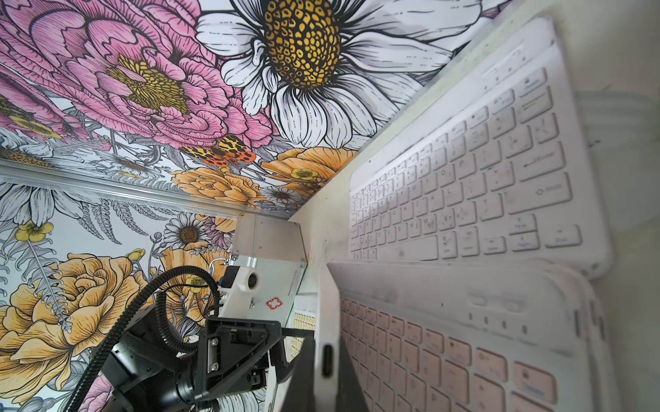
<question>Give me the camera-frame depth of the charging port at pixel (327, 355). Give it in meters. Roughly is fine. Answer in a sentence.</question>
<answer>From where the picture was taken, the charging port at pixel (327, 355) is about 0.08 m away.</answer>
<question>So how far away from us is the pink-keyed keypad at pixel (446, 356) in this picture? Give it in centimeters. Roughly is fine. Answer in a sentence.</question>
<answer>The z-distance from the camera to the pink-keyed keypad at pixel (446, 356) is 13 cm.</answer>
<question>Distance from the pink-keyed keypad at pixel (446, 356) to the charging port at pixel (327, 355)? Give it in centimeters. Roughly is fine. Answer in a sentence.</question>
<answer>The pink-keyed keypad at pixel (446, 356) lies at a distance from the charging port at pixel (327, 355) of about 9 cm.</answer>
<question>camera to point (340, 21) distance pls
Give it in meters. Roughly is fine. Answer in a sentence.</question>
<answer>The z-distance from the camera to point (340, 21) is 0.21 m.</answer>
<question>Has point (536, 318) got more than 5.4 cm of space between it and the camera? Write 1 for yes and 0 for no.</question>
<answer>1</answer>
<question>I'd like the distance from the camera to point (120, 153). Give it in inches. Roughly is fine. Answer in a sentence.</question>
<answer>Point (120, 153) is at a depth of 20 in.</answer>
